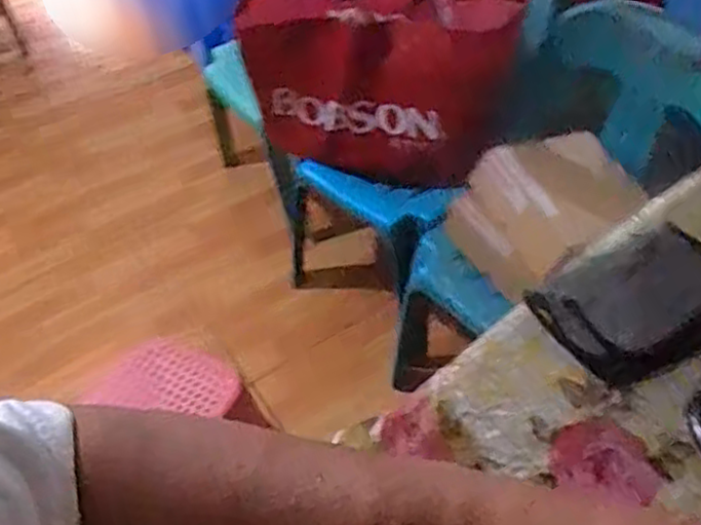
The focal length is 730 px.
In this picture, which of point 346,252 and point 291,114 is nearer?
point 291,114

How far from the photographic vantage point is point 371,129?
1.524 metres

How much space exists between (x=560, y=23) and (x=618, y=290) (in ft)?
2.134

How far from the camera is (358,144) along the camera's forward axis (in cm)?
155.7

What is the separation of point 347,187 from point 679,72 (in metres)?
0.710

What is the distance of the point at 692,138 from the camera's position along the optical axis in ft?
4.271

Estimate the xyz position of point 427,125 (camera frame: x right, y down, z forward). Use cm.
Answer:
(15.4, -27.3, 145.4)

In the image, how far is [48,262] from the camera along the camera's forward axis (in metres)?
2.131

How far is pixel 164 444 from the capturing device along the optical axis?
12.68 inches

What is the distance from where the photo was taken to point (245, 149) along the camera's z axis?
2.327 meters

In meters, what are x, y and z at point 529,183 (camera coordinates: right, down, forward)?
(0.323, -0.143, 1.305)

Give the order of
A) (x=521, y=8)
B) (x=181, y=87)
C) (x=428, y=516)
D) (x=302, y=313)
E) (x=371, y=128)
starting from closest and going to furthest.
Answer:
(x=428, y=516) → (x=521, y=8) → (x=371, y=128) → (x=302, y=313) → (x=181, y=87)

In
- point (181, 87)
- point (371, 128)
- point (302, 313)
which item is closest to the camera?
point (371, 128)

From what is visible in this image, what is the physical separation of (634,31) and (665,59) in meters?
0.073

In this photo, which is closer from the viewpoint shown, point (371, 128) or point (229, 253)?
point (371, 128)

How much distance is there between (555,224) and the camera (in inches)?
51.69

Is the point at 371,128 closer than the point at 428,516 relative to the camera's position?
No

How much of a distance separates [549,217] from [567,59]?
0.307 metres

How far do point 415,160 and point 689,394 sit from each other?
2.847 ft

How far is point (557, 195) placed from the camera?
4.253 feet

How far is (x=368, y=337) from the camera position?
1859 millimetres

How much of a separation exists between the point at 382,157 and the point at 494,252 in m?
0.377

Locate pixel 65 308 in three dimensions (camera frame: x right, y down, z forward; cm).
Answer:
(-79.0, 12.8, 206.2)
